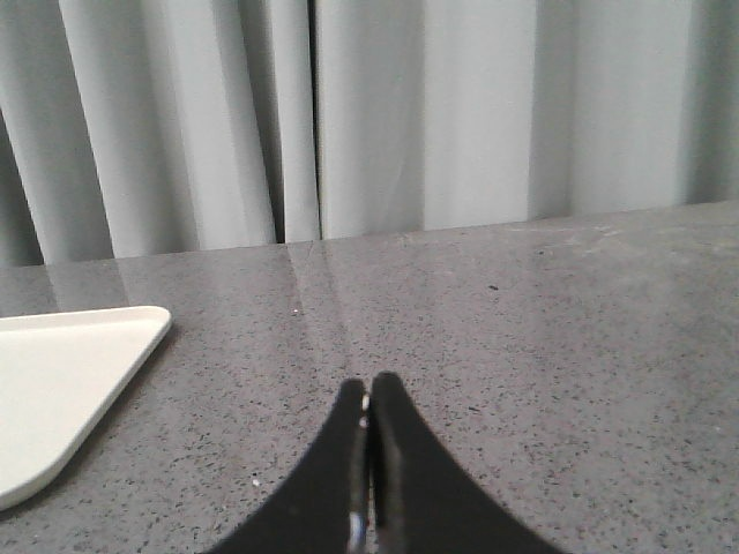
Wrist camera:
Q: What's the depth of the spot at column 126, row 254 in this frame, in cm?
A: Estimated at 66.5 cm.
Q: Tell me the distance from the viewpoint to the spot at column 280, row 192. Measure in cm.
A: Roughly 65.2 cm.
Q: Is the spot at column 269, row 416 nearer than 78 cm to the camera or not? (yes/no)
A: yes
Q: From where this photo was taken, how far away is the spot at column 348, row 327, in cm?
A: Roughly 42.1 cm.
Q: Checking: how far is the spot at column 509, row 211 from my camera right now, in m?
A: 0.652 m, roughly.
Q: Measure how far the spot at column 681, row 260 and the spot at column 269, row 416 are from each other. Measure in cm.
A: My estimate is 37.2 cm.
